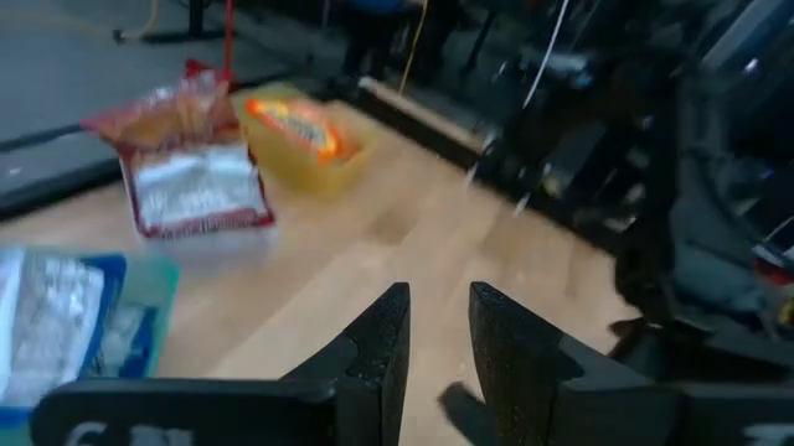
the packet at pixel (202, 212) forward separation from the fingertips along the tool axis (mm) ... 258
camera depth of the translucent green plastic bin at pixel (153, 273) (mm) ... 329
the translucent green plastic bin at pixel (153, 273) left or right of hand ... left
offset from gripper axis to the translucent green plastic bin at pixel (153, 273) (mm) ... left 216, then down 93
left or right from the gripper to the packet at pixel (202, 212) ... left
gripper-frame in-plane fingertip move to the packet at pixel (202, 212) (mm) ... left 196, then down 59
